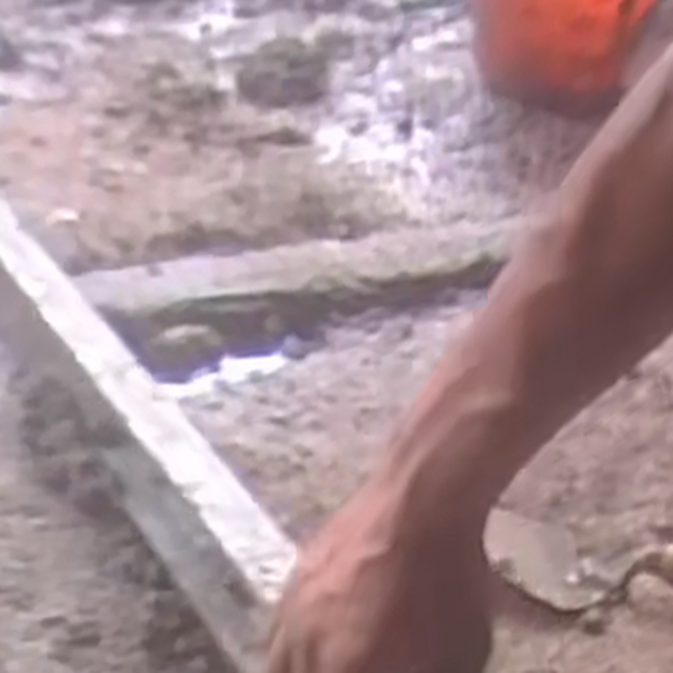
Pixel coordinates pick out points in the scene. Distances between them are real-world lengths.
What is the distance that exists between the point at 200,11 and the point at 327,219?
1.950 ft

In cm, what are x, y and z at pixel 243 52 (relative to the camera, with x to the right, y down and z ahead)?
(-11.2, -34.3, 174.5)

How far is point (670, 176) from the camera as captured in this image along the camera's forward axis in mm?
515

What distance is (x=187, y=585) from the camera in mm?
824

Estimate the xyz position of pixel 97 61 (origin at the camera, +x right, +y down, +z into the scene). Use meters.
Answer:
(-0.301, -0.347, 1.838)

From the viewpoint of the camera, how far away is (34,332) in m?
1.116

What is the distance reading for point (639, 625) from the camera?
0.852m

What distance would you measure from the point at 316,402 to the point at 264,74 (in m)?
0.698

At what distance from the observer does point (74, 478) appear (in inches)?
37.29

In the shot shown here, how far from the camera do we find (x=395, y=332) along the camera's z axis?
1.165 m

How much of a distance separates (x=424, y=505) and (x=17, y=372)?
585mm

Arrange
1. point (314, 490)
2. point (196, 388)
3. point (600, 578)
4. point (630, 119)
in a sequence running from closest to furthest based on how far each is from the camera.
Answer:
1. point (630, 119)
2. point (600, 578)
3. point (314, 490)
4. point (196, 388)

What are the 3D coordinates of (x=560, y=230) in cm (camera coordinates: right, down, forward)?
(8.6, -4.1, 53.4)

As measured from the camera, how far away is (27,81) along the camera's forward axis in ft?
5.932

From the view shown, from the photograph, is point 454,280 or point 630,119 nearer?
point 630,119

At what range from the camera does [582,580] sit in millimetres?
886

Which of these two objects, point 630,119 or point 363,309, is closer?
point 630,119

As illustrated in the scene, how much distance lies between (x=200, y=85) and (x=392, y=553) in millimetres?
1207

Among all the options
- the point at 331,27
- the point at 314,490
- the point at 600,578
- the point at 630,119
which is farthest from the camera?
the point at 331,27

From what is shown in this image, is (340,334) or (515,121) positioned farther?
(515,121)

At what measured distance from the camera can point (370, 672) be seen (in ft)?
1.860

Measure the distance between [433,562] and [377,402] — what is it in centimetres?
50.2

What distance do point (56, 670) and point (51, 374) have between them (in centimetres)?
29.4
